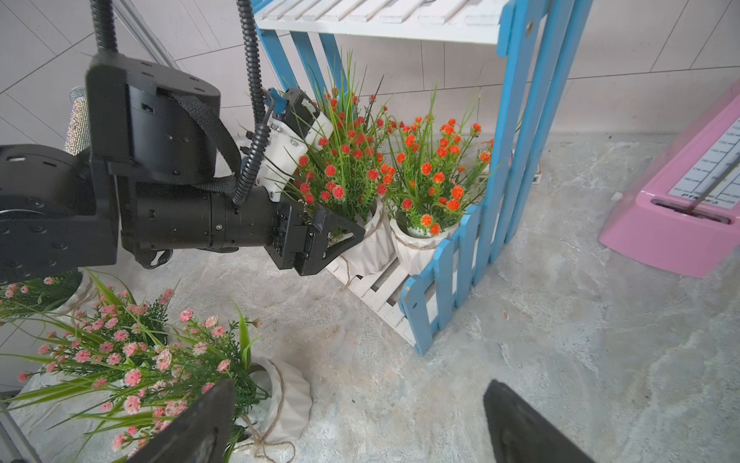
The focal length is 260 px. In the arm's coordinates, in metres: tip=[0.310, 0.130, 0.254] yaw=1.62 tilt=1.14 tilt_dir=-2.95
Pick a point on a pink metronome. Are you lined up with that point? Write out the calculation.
Pink metronome: at (651, 225)
Going straight down, the gripper lands at: (425, 433)
Offset right in the picture ≈ 0.265 m
Offset up in the picture ≈ 0.165 m
Picture right, in the arm's axes = (cos(yaw), sin(yaw)) = (cos(1.62), sin(1.62)) = (-0.049, 0.999)
Picture up, in the arm's axes = (-sin(yaw), cos(yaw)) = (-0.999, -0.049)
Move = offset right * picture right + offset up * picture up = 0.265 * (-0.049, 0.999) + 0.165 * (-0.999, -0.049) = (-0.178, 0.257) m
Goal = tip + move = (0.310, 0.130) + (-0.178, 0.257) = (0.132, 0.387) m
Distance to move = sqrt((-0.178)^2 + 0.257^2) = 0.313 m
Lined up (within 0.02 m)? 0.313 >= 0.02, so no
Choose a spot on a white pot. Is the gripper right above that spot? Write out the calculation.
White pot: at (414, 249)
Going straight down, the gripper lands at: (425, 433)
Offset right in the picture ≈ 0.019 m (measured in the arm's xy plane; from this camera angle, the point appears left of the landing spot)
Offset up in the picture ≈ 0.164 m
Picture right, in the arm's axes = (cos(yaw), sin(yaw)) = (cos(1.62), sin(1.62)) = (-0.049, 0.999)
Picture up, in the arm's axes = (-sin(yaw), cos(yaw)) = (-0.999, -0.049)
Move = offset right * picture right + offset up * picture up = 0.019 * (-0.049, 0.999) + 0.164 * (-0.999, -0.049) = (-0.165, 0.011) m
Goal = tip + move = (0.310, 0.130) + (-0.165, 0.011) = (0.145, 0.141) m
Distance to move = sqrt((-0.165)^2 + 0.011^2) = 0.165 m
Lined up (within 0.02 m)? 0.165 >= 0.02, so no
